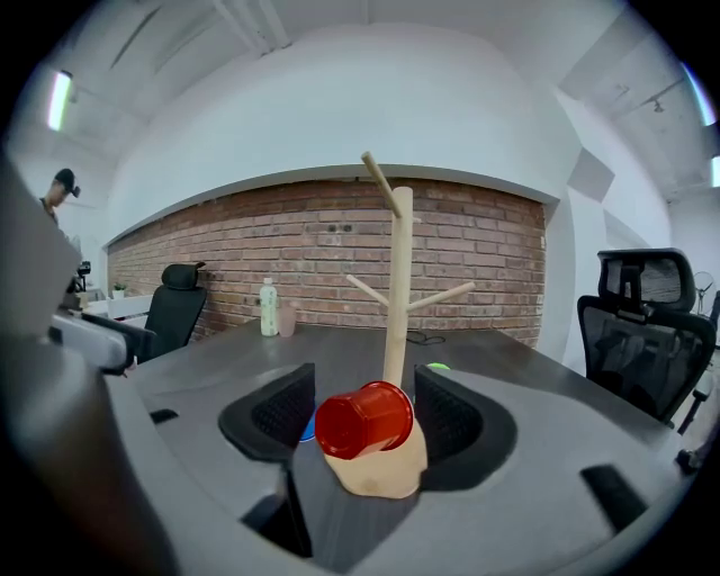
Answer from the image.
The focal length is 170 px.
(1) Answer this for the image: the red cup at 362,420 closer to the camera than the point at 362,366? True or false?
Solution: True.
(2) Give the depth of the point at 452,323 relative to the camera. Answer in mm.
Solution: 707 mm.
(3) Which sits closer to the camera, the point at 467,250 or the point at 223,329, in this frame?
Solution: The point at 467,250.
